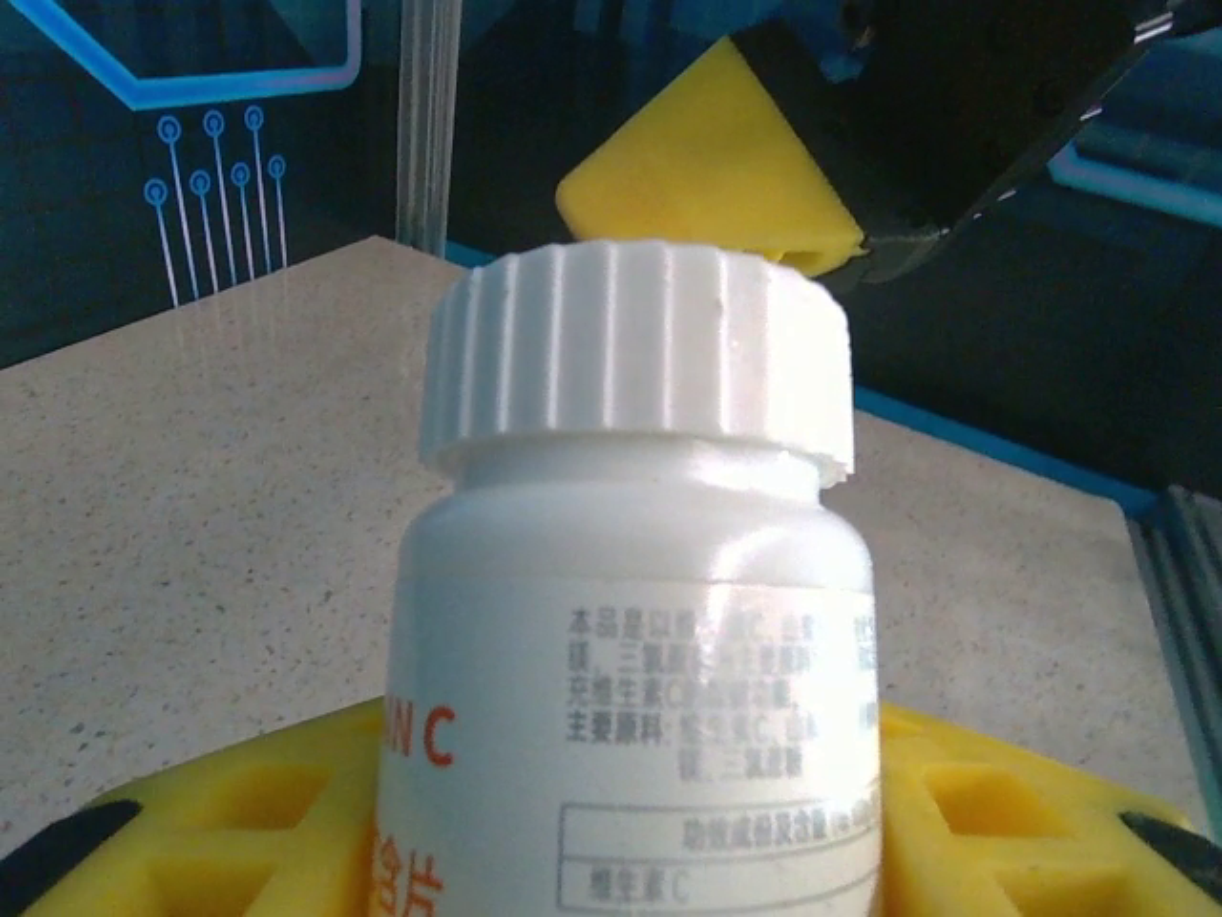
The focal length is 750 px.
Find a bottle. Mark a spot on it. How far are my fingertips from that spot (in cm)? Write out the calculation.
Where the fingertips would meet: at (621, 730), depth: about 9.3 cm
Bottle: at (640, 574), depth: about 5.2 cm
Forward = object depth - fingertip depth = 5.2 - 9.3 = -4.1 cm
Right of the fingertips: about 0.1 cm
Down from the fingertips: about -2.6 cm
Distance = sqrt(forward^2 + right^2 + down^2) = sqrt((-4.1)^2 + 0.1^2 + (-2.6)^2) = 4.9 cm
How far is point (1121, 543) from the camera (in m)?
0.527
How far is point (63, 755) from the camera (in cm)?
27.6
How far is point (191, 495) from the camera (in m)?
0.399
